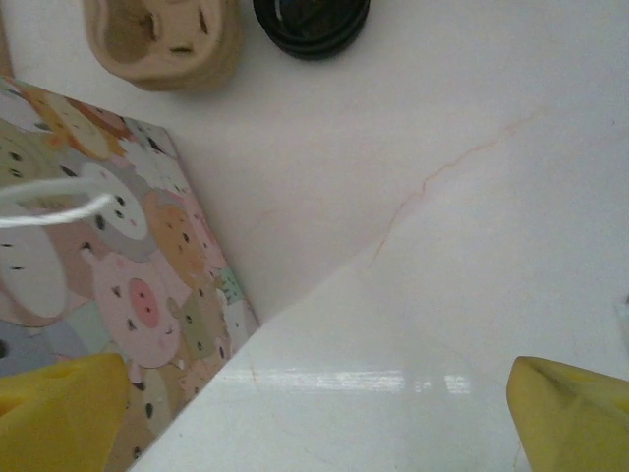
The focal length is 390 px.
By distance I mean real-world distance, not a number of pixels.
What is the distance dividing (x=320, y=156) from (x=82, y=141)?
181mm

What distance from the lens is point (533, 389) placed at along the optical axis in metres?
0.085

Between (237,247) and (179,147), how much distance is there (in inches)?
4.19

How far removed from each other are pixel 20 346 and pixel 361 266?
9.83 inches

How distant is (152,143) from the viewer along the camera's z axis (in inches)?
12.26

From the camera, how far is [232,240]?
352mm

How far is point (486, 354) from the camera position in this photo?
1.062 ft

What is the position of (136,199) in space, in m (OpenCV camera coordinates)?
(-0.113, -0.023, 0.245)

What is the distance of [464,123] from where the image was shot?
31.5 centimetres

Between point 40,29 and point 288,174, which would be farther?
point 40,29

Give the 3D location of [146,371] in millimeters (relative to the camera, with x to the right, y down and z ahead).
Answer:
(-78, 64, 182)

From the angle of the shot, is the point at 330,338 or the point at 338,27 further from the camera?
the point at 330,338

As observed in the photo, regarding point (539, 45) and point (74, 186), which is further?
point (539, 45)

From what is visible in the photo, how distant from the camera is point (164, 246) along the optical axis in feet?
0.817

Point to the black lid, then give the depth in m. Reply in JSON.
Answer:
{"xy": [310, 22], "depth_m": 0.305}

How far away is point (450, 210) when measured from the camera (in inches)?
12.64

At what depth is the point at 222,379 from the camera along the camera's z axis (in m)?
0.362

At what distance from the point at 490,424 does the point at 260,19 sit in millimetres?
381
